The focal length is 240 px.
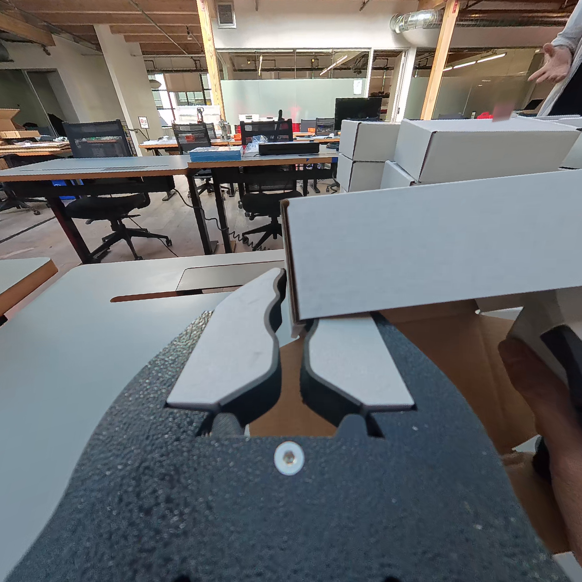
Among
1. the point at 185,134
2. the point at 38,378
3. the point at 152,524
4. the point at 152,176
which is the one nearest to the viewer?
the point at 152,524

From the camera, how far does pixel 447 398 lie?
0.064 meters

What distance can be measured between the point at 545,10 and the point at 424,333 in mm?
8946

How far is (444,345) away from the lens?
0.625ft

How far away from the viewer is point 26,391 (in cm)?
31.0

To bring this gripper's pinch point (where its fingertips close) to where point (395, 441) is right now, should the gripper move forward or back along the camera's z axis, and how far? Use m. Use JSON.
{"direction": "back", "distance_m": 0.088}

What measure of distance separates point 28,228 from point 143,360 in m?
4.059

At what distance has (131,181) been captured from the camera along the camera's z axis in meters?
1.585

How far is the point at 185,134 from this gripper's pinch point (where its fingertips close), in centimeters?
397.2

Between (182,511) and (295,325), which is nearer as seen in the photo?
(182,511)

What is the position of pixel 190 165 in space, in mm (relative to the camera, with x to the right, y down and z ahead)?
(-602, -756, 1467)

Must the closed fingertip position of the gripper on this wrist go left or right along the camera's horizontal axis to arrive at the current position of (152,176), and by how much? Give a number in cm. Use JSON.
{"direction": "left", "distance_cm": 82.8}

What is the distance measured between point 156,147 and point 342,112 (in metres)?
2.810

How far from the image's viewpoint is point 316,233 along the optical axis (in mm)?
97

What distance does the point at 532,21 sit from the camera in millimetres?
4902

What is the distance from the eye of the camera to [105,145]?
2.059 meters

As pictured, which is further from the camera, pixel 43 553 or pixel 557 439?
pixel 557 439

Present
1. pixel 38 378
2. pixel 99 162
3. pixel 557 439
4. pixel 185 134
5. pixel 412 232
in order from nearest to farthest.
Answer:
pixel 412 232, pixel 557 439, pixel 38 378, pixel 99 162, pixel 185 134

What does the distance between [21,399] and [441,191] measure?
475mm

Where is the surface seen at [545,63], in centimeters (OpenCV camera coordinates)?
(74.4, -66.6, 71.5)

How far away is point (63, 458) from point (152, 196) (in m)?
4.709

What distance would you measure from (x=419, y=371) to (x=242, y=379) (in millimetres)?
51

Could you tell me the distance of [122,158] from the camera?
1952 mm

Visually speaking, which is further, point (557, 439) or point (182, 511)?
point (557, 439)

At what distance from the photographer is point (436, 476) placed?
4.6 cm

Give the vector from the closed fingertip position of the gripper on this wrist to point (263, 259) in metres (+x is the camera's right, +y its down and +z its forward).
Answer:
(-0.066, -0.065, 0.453)

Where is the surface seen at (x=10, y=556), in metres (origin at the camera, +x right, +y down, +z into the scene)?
(-0.219, 0.206, 0.190)
